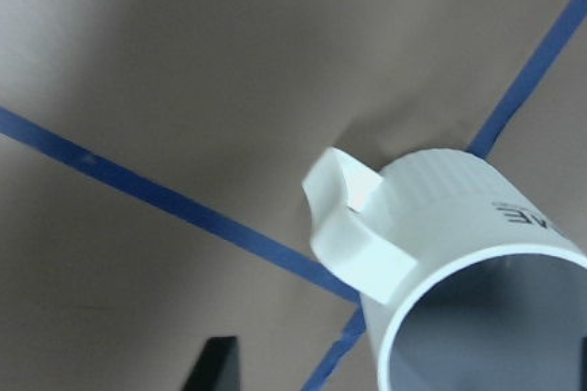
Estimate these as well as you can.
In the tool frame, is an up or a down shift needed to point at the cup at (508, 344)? down
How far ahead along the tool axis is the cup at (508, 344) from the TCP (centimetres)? approx. 8.7 centimetres
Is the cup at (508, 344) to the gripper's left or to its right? right
